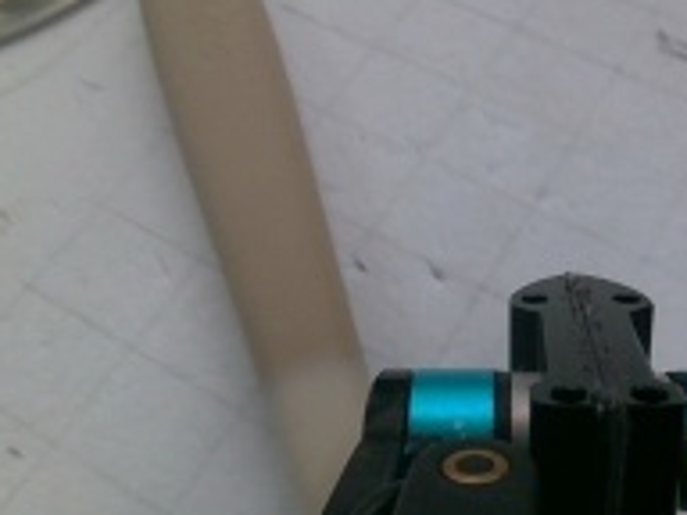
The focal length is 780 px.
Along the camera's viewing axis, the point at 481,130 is 0.16 m out.
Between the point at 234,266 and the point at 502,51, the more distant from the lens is the point at 502,51.
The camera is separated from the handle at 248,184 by 0.14 m.
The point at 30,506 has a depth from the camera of 0.13 m.
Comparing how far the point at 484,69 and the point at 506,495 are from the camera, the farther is the point at 484,69.
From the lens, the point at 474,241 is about 0.14 m away.
